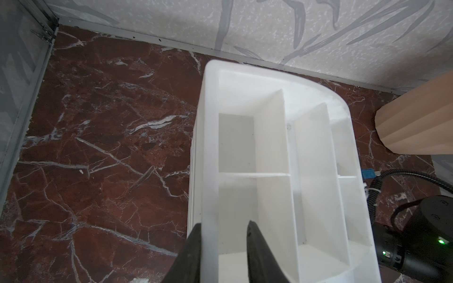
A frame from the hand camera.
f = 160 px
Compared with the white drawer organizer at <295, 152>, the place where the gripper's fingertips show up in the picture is lower.
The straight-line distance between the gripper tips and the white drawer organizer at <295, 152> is 0.125 m.
